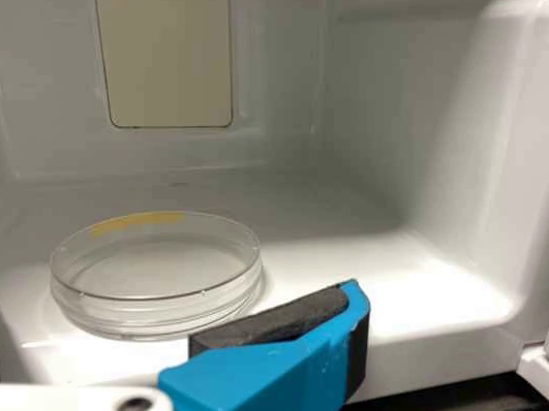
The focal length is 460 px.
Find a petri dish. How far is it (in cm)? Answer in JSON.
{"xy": [149, 276], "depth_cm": 23.9}
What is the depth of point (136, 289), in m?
0.228
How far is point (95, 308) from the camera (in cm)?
19.6
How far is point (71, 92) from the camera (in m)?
0.394
